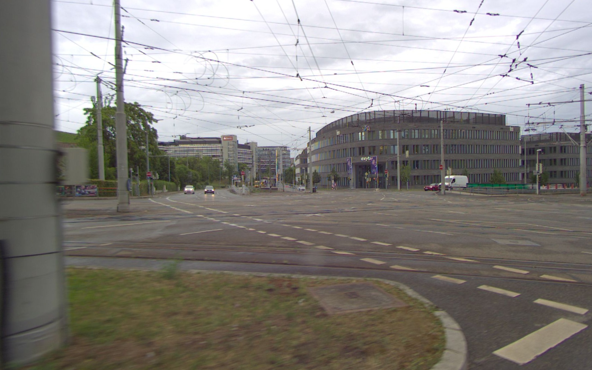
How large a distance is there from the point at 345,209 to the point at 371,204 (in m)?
3.75

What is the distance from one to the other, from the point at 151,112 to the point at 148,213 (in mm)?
52391

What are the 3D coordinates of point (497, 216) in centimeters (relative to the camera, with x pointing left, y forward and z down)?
(-836, 1449, 125)

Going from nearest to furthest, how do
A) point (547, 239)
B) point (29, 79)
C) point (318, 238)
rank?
1. point (29, 79)
2. point (318, 238)
3. point (547, 239)

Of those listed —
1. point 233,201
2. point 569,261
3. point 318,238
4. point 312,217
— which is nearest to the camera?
point 569,261

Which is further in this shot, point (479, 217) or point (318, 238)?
point (479, 217)

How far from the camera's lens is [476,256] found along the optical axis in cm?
697

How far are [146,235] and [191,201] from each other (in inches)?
520

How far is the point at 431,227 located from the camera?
1140cm

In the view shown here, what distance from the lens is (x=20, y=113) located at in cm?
237

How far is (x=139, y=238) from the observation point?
828 centimetres

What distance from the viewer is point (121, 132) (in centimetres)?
1569

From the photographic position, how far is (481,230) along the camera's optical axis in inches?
426

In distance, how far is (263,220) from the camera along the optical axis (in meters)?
12.6

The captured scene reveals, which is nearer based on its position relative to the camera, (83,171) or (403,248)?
(83,171)

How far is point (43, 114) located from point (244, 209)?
1413 cm

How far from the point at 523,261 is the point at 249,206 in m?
13.3

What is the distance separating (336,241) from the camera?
833cm

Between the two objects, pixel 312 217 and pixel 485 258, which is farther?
pixel 312 217

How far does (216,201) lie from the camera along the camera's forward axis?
884 inches

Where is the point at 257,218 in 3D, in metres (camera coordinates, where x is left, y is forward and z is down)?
(1.52, 13.21, 1.23)

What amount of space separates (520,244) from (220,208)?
1274 centimetres

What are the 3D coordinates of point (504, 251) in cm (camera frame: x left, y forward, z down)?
(-444, 744, 136)
